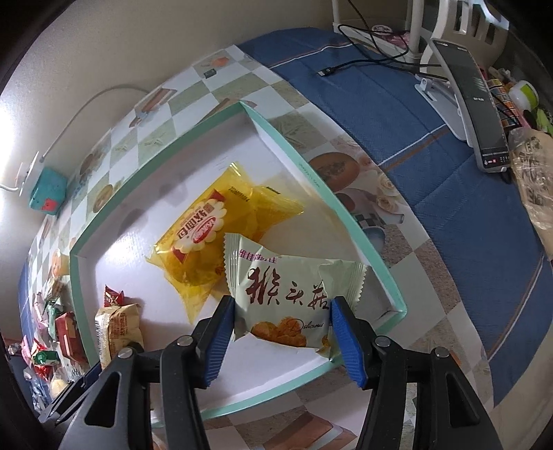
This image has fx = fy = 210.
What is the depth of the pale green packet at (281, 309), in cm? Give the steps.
Physical size ≈ 4.8 cm
Edges: (274, 341), (294, 256)
Apparent size = √((294 − 274)² + (341 − 256)²) = 87 px
Distance from the camera = focal length × physical size / apparent size = 210 × 4.8 / 87 = 11.6 cm
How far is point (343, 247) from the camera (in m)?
0.147
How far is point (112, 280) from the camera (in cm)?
18.0
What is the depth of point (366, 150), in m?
0.168
